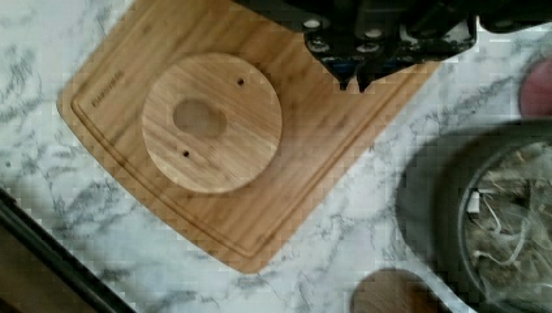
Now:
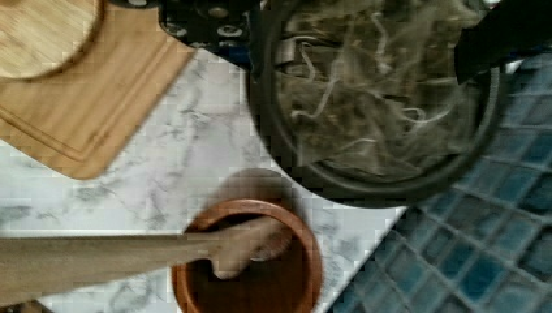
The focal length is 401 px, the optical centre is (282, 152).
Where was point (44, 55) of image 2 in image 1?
[235, 176]
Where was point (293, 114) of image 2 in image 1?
[476, 253]
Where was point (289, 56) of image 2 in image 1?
[476, 207]
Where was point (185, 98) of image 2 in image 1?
[334, 205]
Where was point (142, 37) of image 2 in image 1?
[307, 158]
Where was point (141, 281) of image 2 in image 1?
out of view
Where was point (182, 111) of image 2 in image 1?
[332, 216]
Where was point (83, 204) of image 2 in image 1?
[241, 291]
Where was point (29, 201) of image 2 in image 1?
[195, 286]
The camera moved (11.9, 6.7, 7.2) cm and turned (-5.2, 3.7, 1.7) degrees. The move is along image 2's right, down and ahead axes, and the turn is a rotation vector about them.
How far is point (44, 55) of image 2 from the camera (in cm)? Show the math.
Match in image 1: (235, 176)
Lens distortion: small
Without the rotation = (235, 176) rotated by (5.2, -3.7, -1.7) degrees = (209, 141)
Disparity in x = 209 - 44 = 165 px
Pixels from centre = 209 - 282 = -73 px
Depth = (focal length * move right - pixels from centre * move ahead) / disparity = (401 * 11.9 - (-73) * 7.2) / 165 = (4771.9 - (-525.6)) / 165 = 5297.5 / 165 = 32.1 cm
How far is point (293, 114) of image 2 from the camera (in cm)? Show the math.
Match in image 1: (476, 253)
Lens distortion: small
Without the rotation = (476, 253) rotated by (5.2, -3.7, -1.7) degrees = (444, 208)
Disparity in x = 444 - 293 = 151 px
Pixels from centre = 444 - 282 = 162 px
Depth = (focal length * move right - pixels from centre * move ahead) / disparity = (401 * 11.9 - 162 * 7.2) / 151 = (4771.9 - 1166.4) / 151 = 3605.5 / 151 = 23.9 cm
